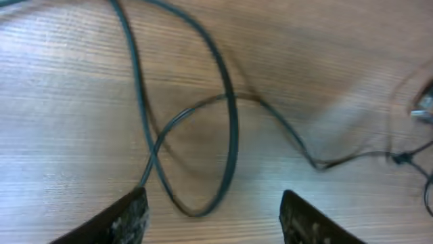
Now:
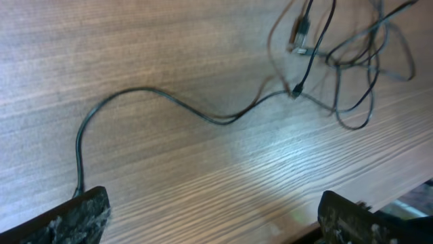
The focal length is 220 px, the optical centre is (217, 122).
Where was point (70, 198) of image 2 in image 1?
[123, 196]
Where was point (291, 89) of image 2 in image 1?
[393, 153]
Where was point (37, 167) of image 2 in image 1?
[107, 147]
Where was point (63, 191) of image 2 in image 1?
[119, 186]
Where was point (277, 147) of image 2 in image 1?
[351, 213]
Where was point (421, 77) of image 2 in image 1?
out of view
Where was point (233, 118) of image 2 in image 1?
[325, 165]
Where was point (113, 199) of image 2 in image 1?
[165, 214]
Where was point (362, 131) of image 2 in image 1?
out of view
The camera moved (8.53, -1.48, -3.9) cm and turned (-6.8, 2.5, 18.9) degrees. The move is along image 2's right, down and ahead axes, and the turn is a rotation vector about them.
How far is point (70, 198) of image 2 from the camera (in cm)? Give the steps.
In image 1: (123, 196)
Lens distortion: small
Without the rotation = (123, 196) rotated by (6.8, -2.5, -18.9) degrees = (140, 196)
Parallax in x = 140 - 70 = 70 px
Pixels from centre = 140 - 217 = -77 px
Depth = (focal length * move right - pixels from centre * move ahead) / parallax = (220 * 8.53 - (-77) * (-3.9)) / 70 = (1876.6 - 300.3) / 70 = 1576.3 / 70 = 22.5 cm
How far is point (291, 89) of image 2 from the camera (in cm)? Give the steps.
In image 1: (393, 153)
Lens distortion: small
Without the rotation = (393, 153) rotated by (6.8, -2.5, -18.9) degrees = (375, 71)
Parallax in x = 375 - 291 = 84 px
Pixels from centre = 375 - 217 = 158 px
Depth = (focal length * move right - pixels from centre * move ahead) / parallax = (220 * 8.53 - 158 * (-3.9)) / 84 = (1876.6 - (-616.2)) / 84 = 2492.8 / 84 = 29.7 cm
